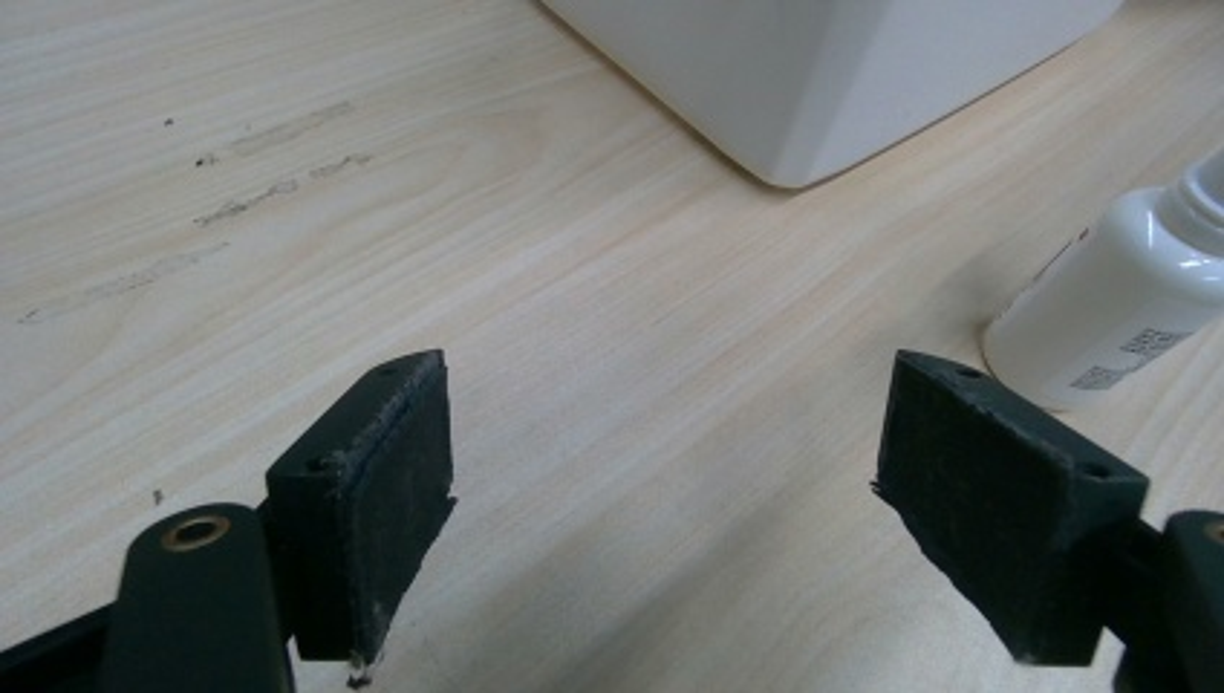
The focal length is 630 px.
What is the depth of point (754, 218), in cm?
19.3
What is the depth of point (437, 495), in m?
0.093
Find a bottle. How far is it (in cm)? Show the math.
Position in the image: (1127, 304)
Opposite edges: (1086, 232), (1168, 347)
Size in pixels = sqrt((1168 - 1086)**2 + (347 - 232)**2) = 141 px
True size ~ 3.0 cm
Distance = focal length * true size / size in pixels = 630 * 3.0 / 141 = 13.4 cm
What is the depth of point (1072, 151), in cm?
22.8
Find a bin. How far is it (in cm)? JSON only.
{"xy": [824, 73], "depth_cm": 15.9}
